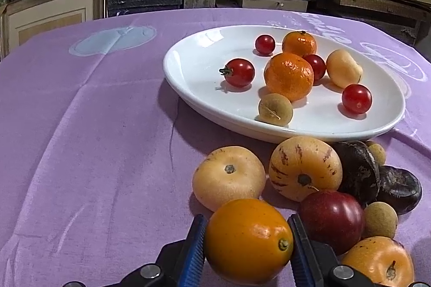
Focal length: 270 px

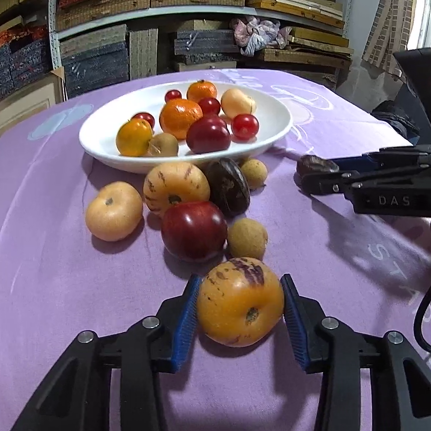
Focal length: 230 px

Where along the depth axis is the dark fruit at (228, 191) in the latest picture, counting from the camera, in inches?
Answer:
The dark fruit at (228, 191) in the latest picture appears at a camera distance of 5.9 inches.
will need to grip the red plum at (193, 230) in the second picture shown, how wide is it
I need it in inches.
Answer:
The red plum at (193, 230) in the second picture shown has a width of 1.6 inches.
